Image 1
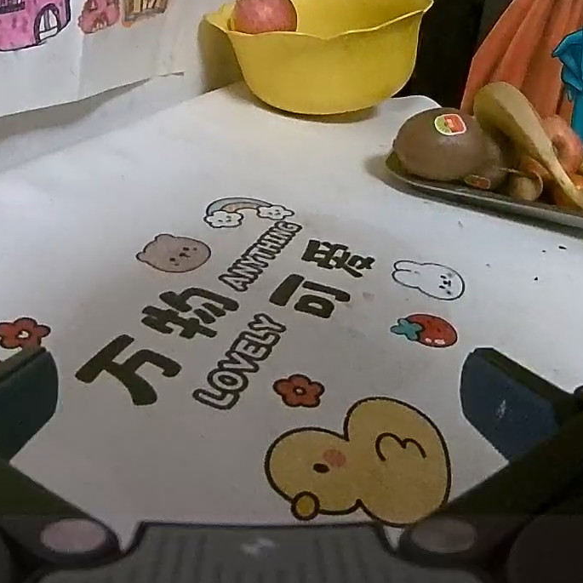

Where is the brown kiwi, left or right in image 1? Right.
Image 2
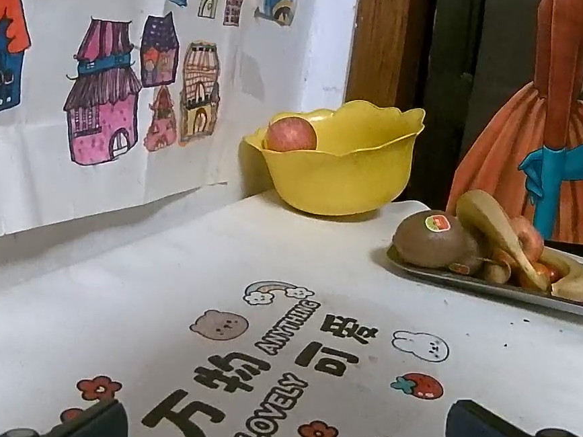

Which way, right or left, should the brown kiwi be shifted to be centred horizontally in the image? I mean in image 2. Left.
